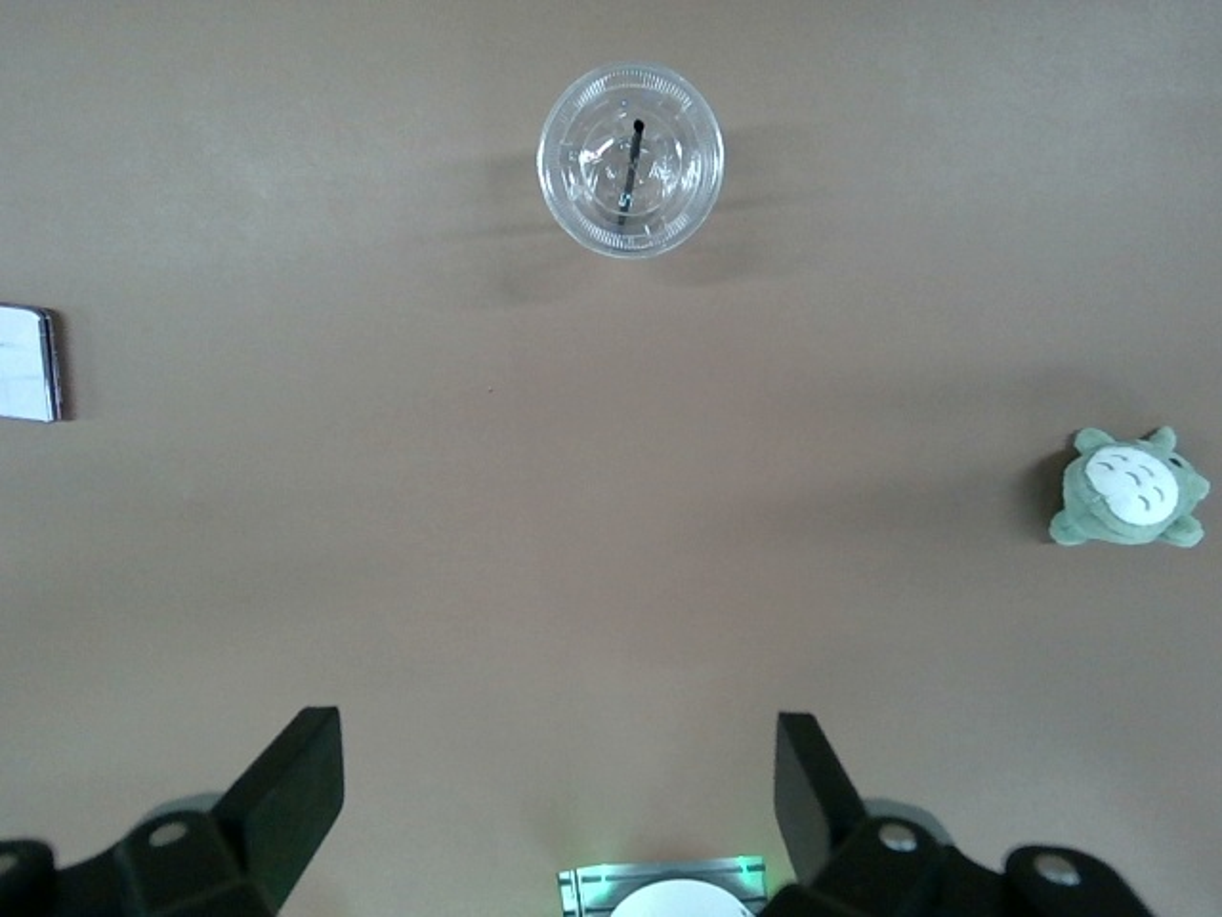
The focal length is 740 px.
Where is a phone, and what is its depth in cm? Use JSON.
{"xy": [29, 362], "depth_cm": 54.8}
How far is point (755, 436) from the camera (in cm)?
57.9
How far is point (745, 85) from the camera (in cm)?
51.0
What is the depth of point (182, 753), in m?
0.665
